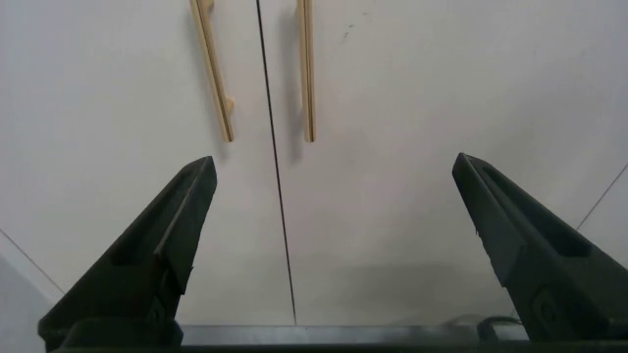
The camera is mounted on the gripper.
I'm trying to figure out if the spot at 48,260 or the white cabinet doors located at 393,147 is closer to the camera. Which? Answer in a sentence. Between the spot at 48,260 and the white cabinet doors located at 393,147, the one more in the foreground is the white cabinet doors located at 393,147.
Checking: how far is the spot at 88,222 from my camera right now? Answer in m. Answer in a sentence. The depth of the spot at 88,222 is 0.415 m.
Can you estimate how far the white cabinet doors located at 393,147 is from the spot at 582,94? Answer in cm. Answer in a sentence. Going straight from the spot at 582,94 to the white cabinet doors located at 393,147 covers 18.3 cm.
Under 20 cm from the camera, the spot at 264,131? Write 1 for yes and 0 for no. 0
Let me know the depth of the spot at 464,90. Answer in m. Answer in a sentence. From where the picture was taken, the spot at 464,90 is about 0.297 m away.
